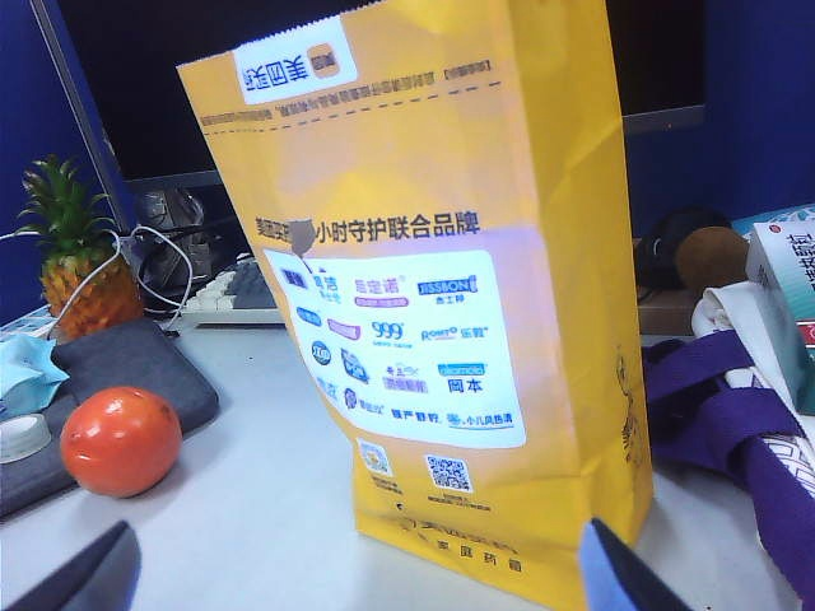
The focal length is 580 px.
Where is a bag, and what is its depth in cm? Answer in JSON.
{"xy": [417, 153], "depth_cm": 18.7}
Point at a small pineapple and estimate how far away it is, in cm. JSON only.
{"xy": [74, 242], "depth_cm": 67.5}
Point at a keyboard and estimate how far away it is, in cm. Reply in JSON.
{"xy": [236, 298], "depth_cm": 68.7}
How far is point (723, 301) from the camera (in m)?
0.384
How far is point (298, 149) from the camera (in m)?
0.208
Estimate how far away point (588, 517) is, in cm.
24.4
